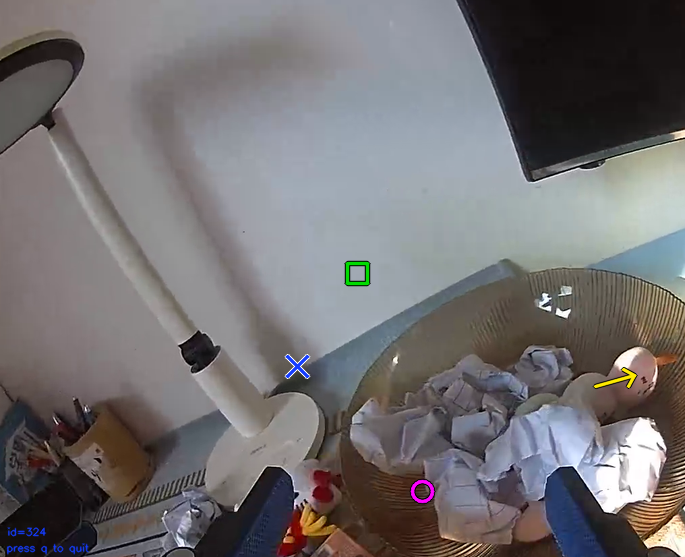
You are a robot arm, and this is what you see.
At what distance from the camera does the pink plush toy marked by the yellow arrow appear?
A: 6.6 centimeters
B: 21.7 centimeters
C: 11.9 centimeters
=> B
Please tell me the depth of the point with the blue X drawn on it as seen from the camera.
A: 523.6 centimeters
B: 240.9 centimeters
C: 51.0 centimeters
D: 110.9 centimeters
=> C
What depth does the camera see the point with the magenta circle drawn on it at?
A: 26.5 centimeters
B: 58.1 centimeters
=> A
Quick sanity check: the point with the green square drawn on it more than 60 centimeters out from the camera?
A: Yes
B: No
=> B
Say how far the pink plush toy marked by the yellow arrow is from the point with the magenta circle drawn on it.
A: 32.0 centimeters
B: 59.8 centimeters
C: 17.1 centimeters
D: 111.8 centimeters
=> C
